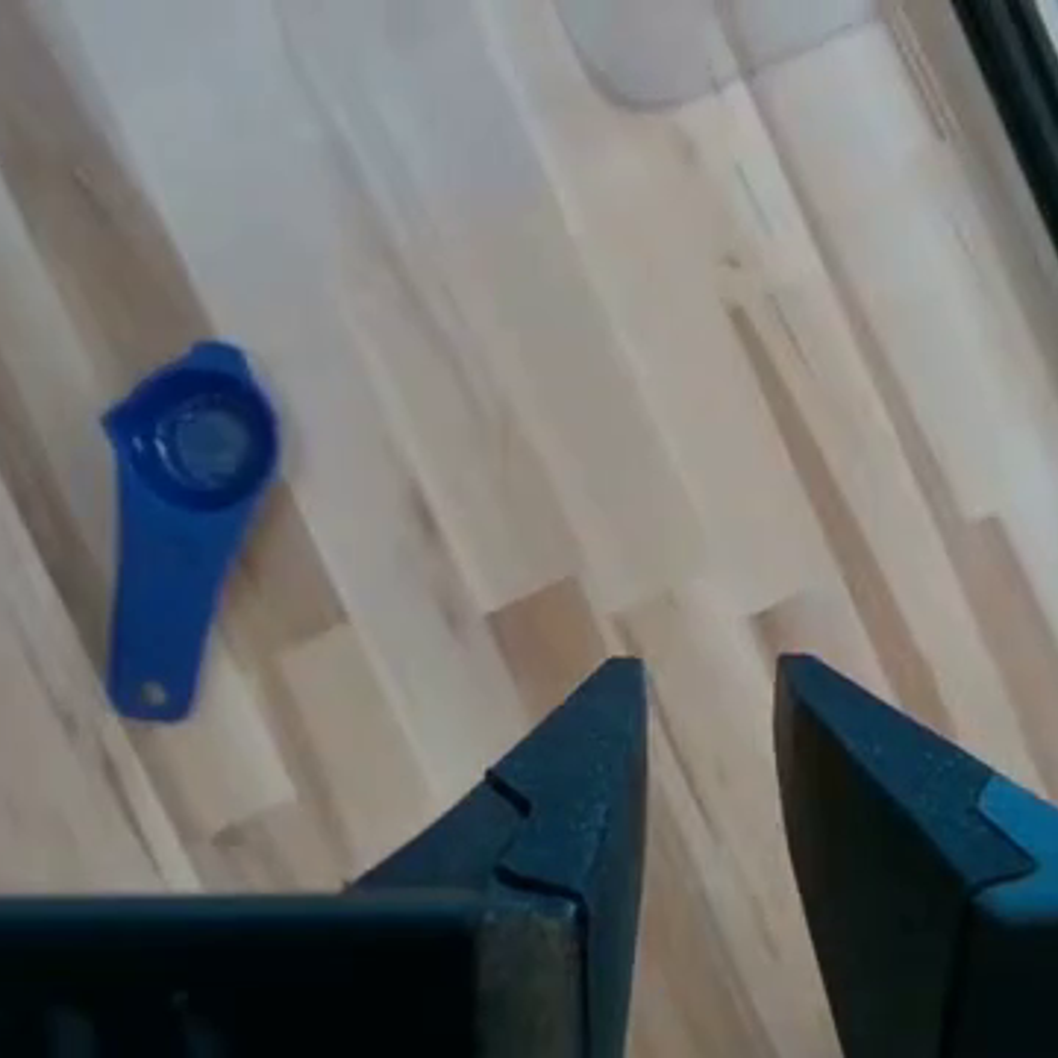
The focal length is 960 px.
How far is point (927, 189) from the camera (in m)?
0.39
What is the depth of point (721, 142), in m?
0.37
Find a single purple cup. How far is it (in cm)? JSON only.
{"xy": [174, 515], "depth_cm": 32.3}
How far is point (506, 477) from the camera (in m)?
0.36
